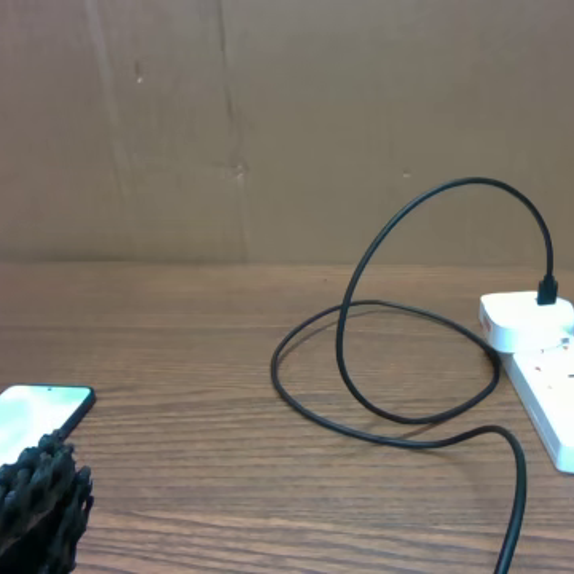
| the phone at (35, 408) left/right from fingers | Left: 23.5 cm. |
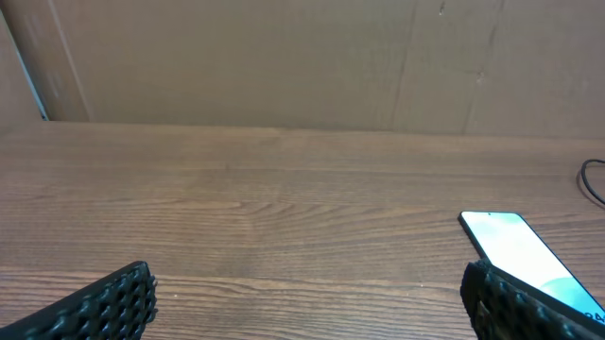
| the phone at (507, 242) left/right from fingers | Right: 22.6 cm. |
